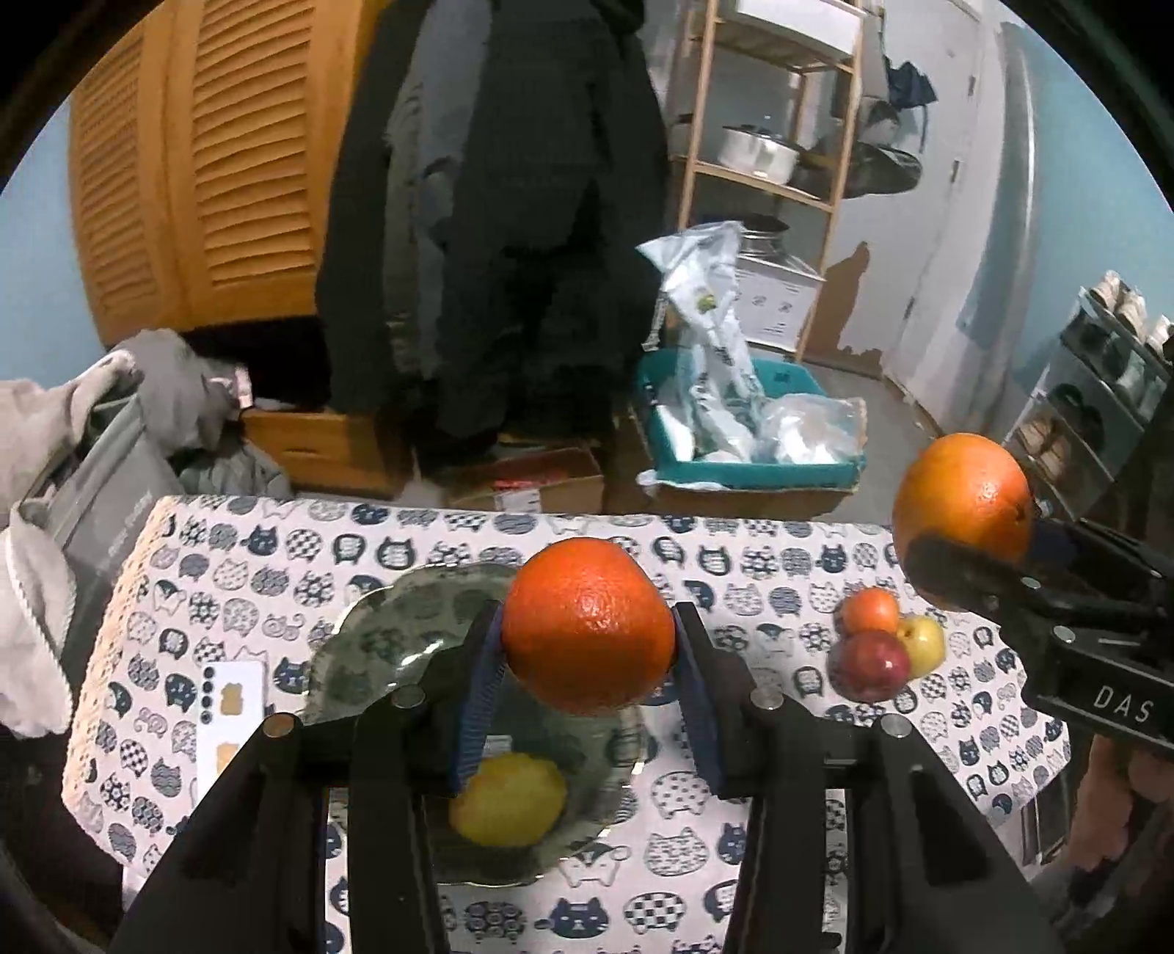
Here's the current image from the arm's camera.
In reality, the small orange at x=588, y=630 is four centimetres wide.
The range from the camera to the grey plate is thirty-four centimetres.
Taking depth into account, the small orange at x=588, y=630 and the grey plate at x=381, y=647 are thirty-one centimetres apart.
